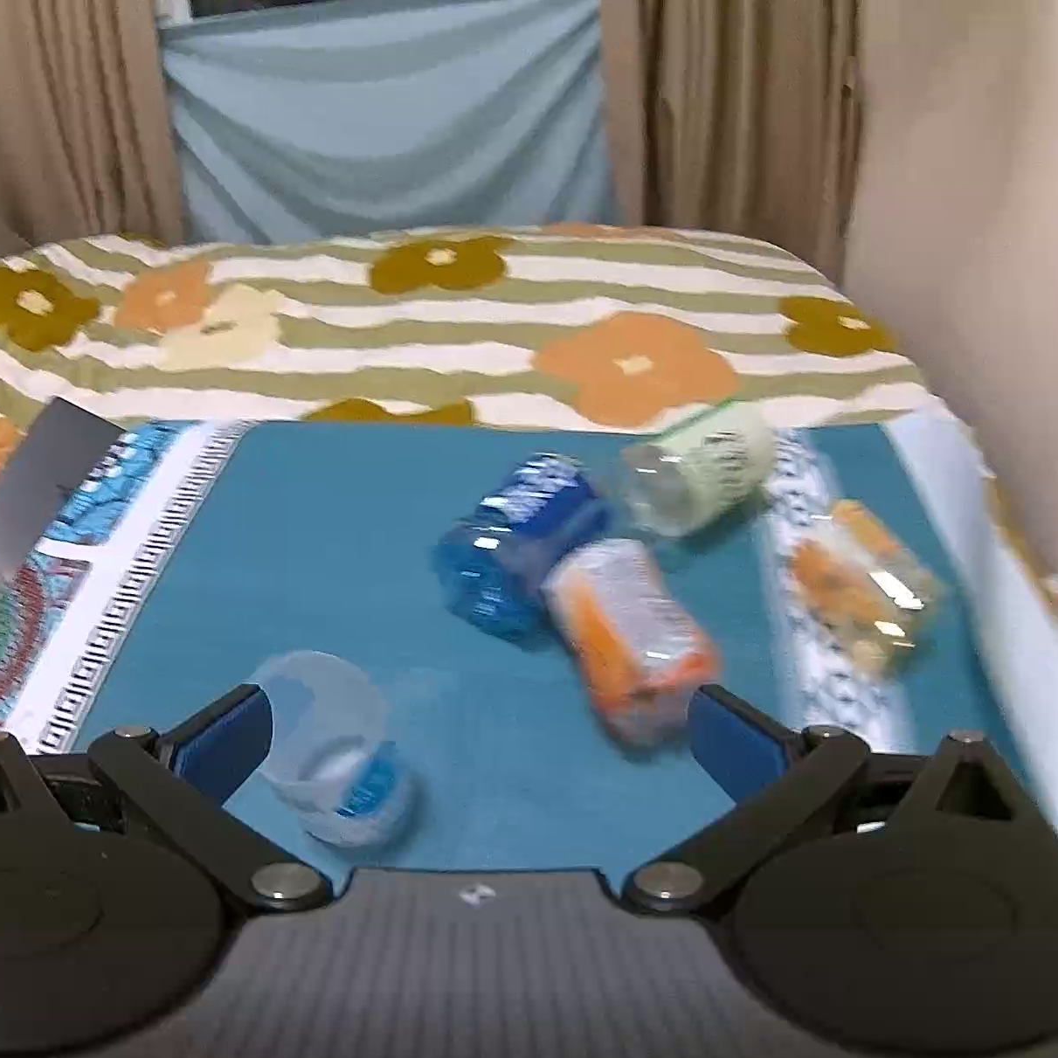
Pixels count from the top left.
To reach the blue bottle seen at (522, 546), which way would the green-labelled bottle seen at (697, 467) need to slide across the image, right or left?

Left

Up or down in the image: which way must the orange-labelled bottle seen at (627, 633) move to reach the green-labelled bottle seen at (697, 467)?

Up

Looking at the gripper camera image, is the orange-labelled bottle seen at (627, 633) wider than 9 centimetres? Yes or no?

No

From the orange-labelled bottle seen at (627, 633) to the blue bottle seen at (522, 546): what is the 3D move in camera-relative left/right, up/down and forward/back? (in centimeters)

Left 4.3 centimetres, up 3.7 centimetres, forward 3.8 centimetres

